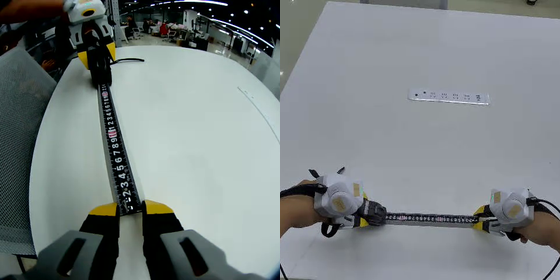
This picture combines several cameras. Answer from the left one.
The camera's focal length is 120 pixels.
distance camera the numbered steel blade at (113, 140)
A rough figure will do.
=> 16 centimetres
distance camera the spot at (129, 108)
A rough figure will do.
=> 21 centimetres
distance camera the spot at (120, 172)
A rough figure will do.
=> 13 centimetres
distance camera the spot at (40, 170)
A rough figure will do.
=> 14 centimetres
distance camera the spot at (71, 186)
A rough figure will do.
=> 13 centimetres
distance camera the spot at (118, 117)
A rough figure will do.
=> 20 centimetres
